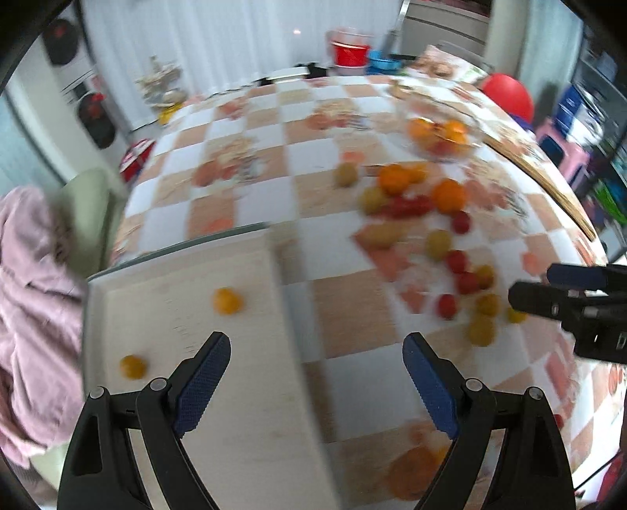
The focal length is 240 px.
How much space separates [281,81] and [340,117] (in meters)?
1.527

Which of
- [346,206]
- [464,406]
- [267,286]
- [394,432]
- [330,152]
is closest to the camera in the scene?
[464,406]

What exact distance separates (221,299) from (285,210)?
11.2cm

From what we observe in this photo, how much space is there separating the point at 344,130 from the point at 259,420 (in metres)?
0.350

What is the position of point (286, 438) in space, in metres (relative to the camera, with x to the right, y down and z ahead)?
(-0.022, 0.125, 0.146)

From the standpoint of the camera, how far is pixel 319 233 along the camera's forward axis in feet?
0.738

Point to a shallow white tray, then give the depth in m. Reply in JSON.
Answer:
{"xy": [243, 392], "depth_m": 0.160}

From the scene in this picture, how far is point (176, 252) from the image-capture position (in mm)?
186

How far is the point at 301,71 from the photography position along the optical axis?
1.339m

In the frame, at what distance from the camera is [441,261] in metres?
0.204

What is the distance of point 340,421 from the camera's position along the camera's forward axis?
153mm

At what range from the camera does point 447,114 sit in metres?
0.272

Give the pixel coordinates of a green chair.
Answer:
(93, 219)

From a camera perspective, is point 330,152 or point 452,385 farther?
point 330,152

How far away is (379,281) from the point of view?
0.656 ft

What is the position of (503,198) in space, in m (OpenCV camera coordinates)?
(0.243, -0.090, 0.235)

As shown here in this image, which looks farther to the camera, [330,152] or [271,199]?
[330,152]

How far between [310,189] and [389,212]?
0.286 feet

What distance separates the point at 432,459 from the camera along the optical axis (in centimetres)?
12.9

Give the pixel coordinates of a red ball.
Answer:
(508, 98)
